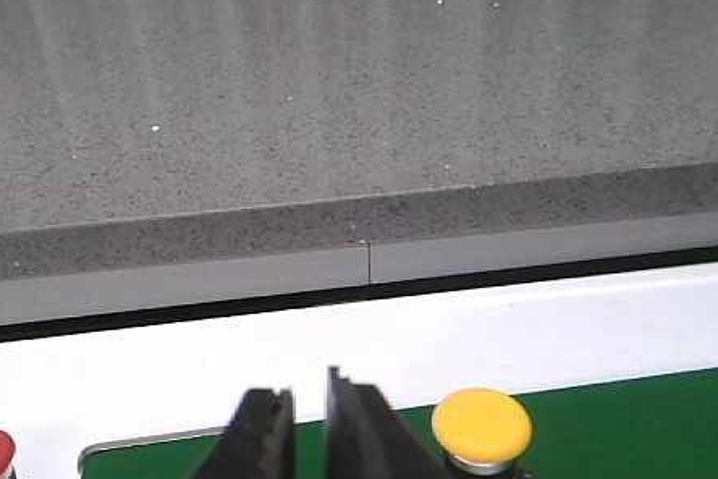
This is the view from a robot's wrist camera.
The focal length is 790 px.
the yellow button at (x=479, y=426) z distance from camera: 32.8 cm
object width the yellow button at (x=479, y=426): 4.0 cm
